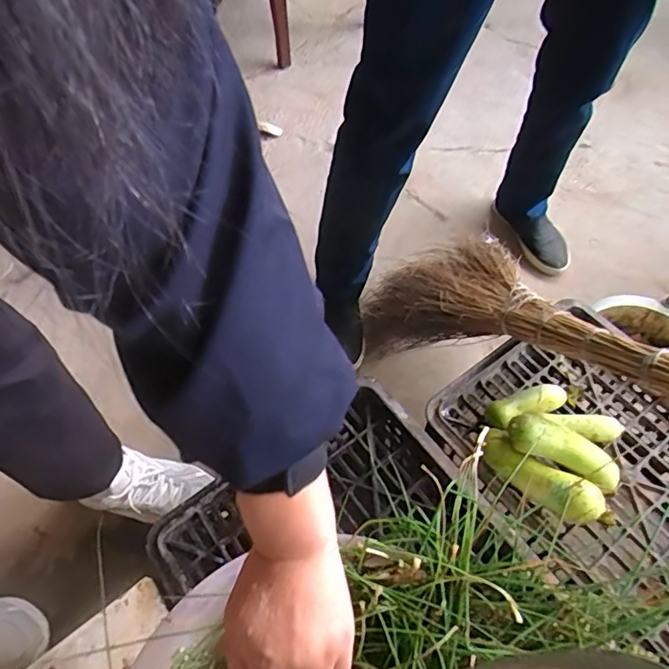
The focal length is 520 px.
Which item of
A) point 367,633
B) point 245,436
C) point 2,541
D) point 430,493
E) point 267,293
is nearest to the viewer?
point 267,293

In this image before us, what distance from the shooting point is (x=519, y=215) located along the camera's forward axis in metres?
1.028

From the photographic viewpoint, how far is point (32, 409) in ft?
1.888

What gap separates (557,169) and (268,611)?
33.41 inches

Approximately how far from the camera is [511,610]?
40.2cm

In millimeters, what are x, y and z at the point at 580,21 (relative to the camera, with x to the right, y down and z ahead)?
(266, -338, 564)

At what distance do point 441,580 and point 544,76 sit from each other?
2.251 feet

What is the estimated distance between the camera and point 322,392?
12.13 inches

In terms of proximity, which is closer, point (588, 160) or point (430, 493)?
point (430, 493)

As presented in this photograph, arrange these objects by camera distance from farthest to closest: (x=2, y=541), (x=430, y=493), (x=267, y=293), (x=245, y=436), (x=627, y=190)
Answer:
1. (x=627, y=190)
2. (x=2, y=541)
3. (x=430, y=493)
4. (x=245, y=436)
5. (x=267, y=293)

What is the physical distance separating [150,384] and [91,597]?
2.366 feet

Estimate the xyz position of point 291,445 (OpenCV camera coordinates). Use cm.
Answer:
(-2.5, 6.5, 30.4)

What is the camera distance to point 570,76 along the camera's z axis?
27.64 inches

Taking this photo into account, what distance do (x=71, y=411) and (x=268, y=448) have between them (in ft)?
1.500

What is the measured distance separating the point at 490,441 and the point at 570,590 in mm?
254

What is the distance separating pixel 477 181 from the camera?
115.8 cm

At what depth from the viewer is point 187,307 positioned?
0.237m

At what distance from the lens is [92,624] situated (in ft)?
1.824

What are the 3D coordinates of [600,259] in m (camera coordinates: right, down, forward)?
(0.534, -0.152, 1.049)

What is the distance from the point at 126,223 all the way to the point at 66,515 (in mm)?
795

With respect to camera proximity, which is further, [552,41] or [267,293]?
[552,41]

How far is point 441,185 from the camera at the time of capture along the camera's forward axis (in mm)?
1167

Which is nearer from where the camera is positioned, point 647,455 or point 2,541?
point 647,455
